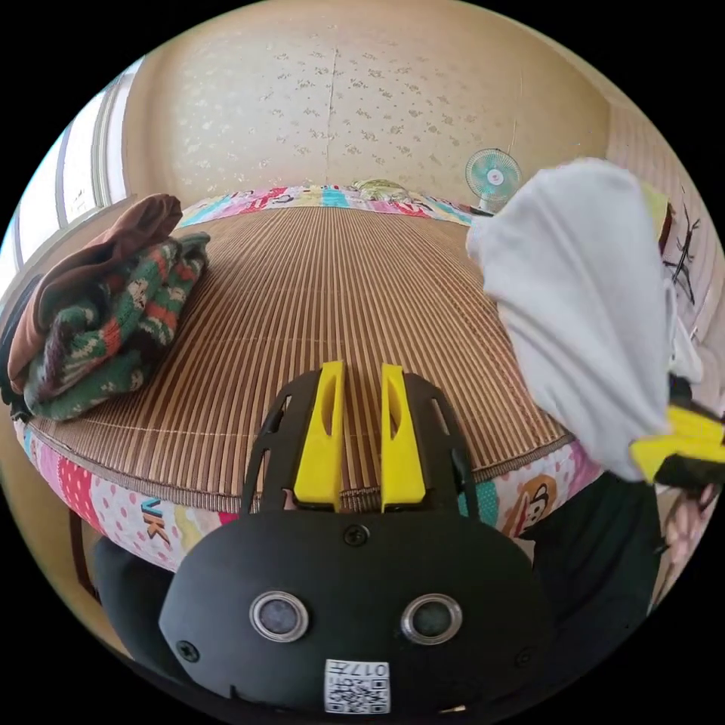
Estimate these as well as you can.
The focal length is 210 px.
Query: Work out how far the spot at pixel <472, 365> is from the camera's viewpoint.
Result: 21.0 centimetres
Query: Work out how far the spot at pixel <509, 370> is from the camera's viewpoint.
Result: 21.2 centimetres
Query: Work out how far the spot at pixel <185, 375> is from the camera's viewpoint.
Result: 15.8 centimetres
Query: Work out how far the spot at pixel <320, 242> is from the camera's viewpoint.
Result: 39.2 centimetres
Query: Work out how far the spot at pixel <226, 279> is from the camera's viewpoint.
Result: 27.5 centimetres
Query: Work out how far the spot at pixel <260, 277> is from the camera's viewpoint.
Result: 27.9 centimetres
